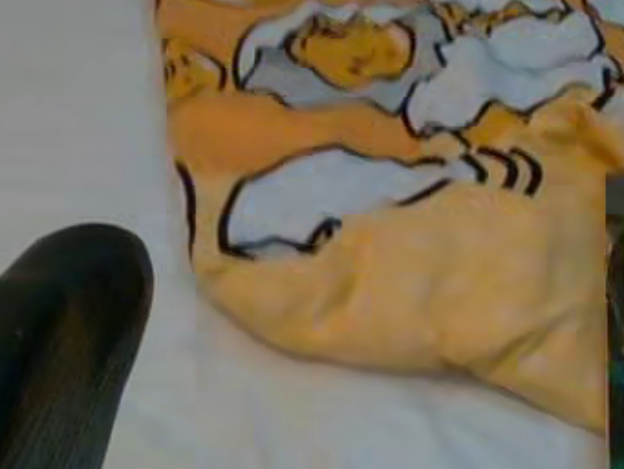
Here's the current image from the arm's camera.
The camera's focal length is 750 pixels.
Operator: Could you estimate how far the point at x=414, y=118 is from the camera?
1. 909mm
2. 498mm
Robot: 2.
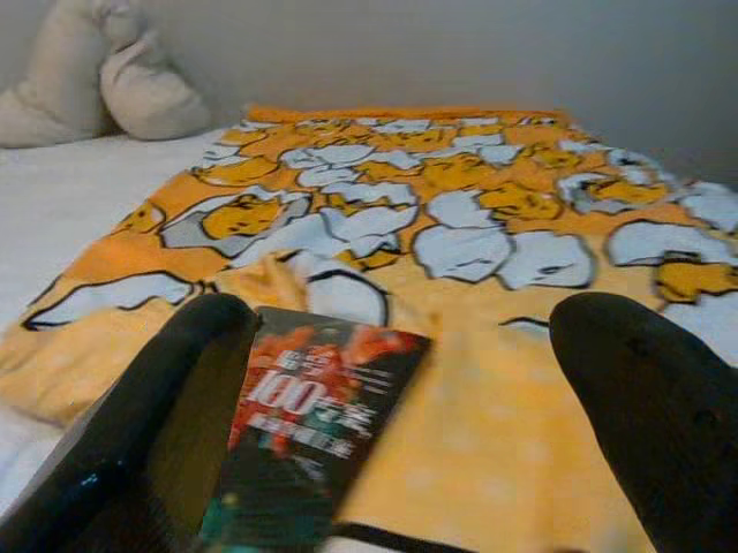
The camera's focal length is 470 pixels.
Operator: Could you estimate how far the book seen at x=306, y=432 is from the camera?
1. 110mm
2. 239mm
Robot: 2.
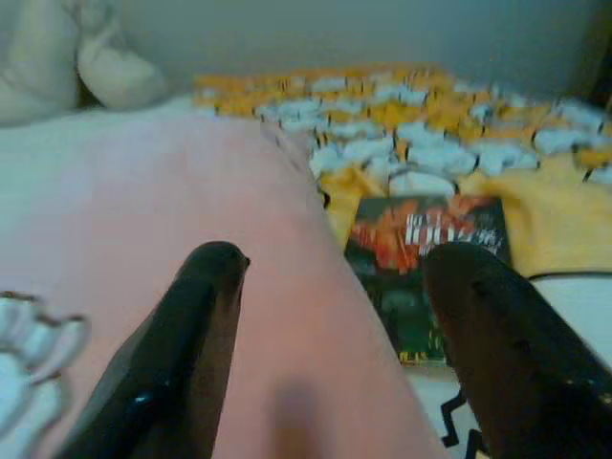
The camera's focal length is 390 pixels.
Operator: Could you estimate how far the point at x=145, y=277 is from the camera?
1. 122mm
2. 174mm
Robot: 2.
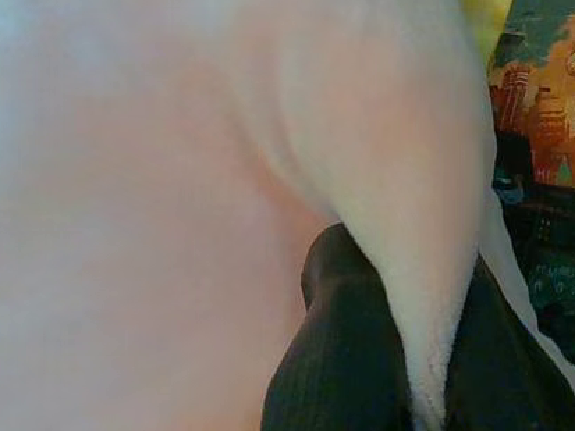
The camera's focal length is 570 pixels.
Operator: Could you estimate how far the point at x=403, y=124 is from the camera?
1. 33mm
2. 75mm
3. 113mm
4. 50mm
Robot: 2.
